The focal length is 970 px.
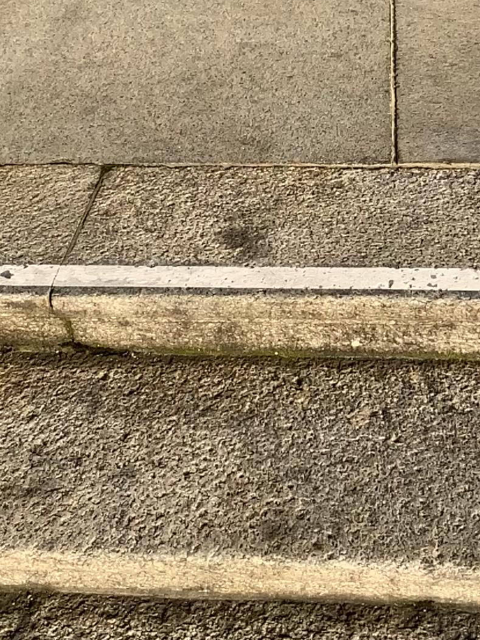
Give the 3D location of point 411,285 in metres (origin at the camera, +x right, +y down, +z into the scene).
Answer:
(0.23, -0.05, 1.28)

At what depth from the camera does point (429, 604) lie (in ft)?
3.99

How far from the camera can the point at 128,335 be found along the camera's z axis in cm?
139

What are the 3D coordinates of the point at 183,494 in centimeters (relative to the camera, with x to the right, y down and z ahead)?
(-7, 21, 123)

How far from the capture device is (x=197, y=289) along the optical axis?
4.33 ft

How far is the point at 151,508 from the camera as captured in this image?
3.99 ft

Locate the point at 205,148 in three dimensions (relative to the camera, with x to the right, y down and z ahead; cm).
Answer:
(-6, -29, 161)

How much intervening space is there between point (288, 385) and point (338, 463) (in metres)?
0.15

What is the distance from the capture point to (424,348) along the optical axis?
4.43 feet

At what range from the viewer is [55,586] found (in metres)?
1.28

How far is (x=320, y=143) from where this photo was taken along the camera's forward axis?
1584 mm

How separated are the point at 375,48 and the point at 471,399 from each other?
2.77ft

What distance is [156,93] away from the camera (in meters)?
1.77

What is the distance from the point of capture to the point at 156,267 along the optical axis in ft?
4.39
